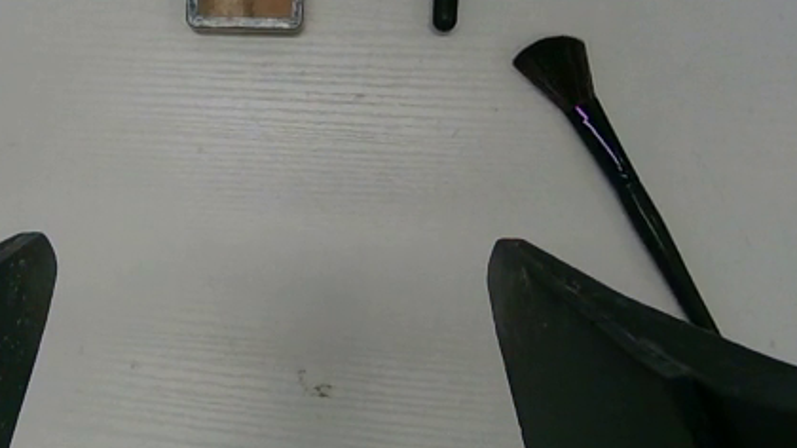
If the gripper's shell got scuffed by the smaller black brush at [623, 183], which side, right or left in the camera's view, would the scuff least likely be on?
left
Of the gripper's left or right sides in the wrist camera view, which one has the smaller black brush at [623, 183]?
right
